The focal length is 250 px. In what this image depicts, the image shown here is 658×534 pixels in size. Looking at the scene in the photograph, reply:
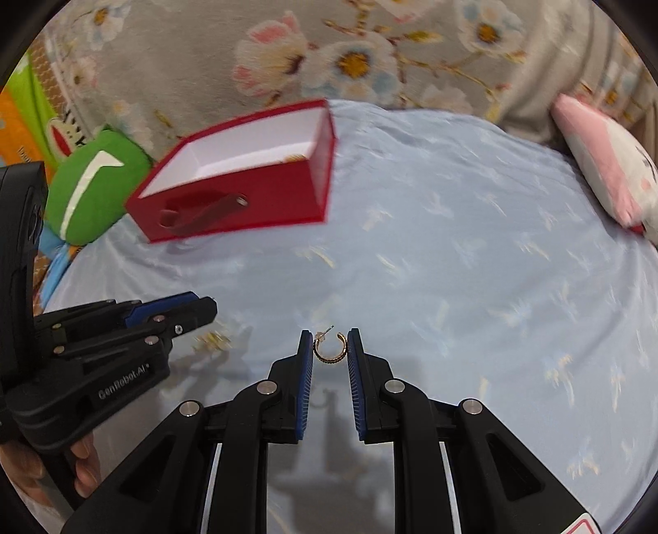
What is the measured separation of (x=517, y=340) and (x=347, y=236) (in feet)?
0.699

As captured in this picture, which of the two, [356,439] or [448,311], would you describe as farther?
[448,311]

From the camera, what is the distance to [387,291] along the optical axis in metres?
0.234

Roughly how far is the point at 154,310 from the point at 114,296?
276 mm

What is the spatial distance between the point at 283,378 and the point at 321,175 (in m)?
0.282

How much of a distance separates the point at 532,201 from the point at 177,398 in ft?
1.725

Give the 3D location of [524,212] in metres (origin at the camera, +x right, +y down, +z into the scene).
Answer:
(0.280, -0.092, 0.281)

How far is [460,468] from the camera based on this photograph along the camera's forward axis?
0.052m

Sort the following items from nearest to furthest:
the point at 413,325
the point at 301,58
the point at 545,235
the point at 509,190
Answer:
the point at 413,325 < the point at 545,235 < the point at 509,190 < the point at 301,58

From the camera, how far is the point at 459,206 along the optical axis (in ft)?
0.994

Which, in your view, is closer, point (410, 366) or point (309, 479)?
point (309, 479)

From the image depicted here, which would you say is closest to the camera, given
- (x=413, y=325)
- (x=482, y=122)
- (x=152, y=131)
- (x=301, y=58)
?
(x=413, y=325)

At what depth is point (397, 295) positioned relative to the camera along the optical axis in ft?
0.752

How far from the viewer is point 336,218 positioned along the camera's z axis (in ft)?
1.040

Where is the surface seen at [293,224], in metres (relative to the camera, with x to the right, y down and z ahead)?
(-0.048, -0.066, 0.323)

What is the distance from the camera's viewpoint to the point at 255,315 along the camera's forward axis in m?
0.238

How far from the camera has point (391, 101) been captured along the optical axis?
0.471 m

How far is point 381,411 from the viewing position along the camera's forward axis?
7.2 cm

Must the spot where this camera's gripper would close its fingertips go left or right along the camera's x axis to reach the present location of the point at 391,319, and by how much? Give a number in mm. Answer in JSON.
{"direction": "right", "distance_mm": 51}

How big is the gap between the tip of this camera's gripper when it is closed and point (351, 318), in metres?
0.093

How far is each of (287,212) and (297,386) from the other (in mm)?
261

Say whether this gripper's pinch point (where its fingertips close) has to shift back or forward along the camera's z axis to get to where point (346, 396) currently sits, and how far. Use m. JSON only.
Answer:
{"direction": "forward", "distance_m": 0.047}

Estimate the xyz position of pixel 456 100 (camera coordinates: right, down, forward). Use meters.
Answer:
(0.288, -0.403, 0.425)

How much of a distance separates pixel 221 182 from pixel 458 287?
0.287m

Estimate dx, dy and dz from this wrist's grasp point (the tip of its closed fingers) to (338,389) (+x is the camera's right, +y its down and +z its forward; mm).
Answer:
(5, 50, 52)

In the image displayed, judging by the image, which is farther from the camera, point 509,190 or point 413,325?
point 509,190

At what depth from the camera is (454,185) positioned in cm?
33.6
